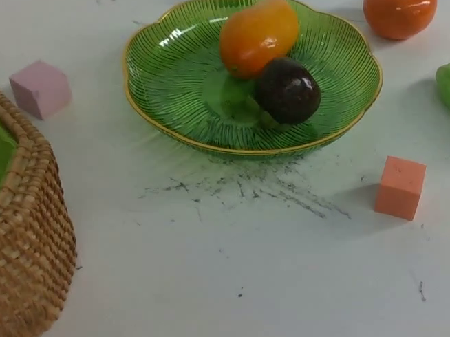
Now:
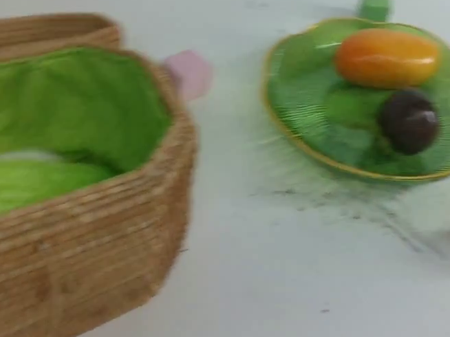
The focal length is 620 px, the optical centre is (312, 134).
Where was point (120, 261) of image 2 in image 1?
[0, 298]
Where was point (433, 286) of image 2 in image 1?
[339, 246]
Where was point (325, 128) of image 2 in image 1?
[204, 115]
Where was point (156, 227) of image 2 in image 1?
[31, 253]
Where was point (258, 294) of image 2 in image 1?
[165, 297]
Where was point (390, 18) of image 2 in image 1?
out of view
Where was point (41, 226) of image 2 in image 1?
out of view
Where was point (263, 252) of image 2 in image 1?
[163, 253]
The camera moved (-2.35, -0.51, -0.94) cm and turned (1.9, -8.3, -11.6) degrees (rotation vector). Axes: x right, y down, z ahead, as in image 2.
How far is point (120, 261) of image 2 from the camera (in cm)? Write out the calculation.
Match in image 1: (0, 298)
Lens distortion: small
Corrected for the turn = (0, 298) rotated by (-1.9, 8.3, 11.6) degrees = (77, 255)
Shift in x = 77 - 120 = -43 px
Pixels from centre = 77 - 312 = -235 px
Depth = (focal length * move right - pixels from centre * move ahead) / shift = (620 * (-2.35) - (-235) * (-0.94)) / (-43) = (-1457 - 220.9) / (-43) = -1677.9 / (-43) = 39.0 cm
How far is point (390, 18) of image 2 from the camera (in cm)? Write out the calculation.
Match in image 1: out of view, so can't triangulate
Depth by eye: about 78.9 cm
